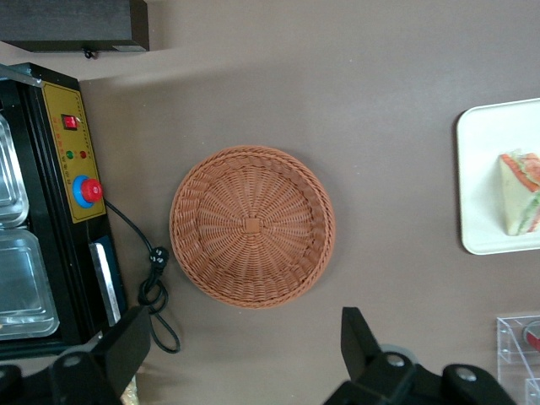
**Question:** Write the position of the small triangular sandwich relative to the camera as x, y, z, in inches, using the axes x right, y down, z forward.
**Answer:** (16.2, -2.5, 21.2)

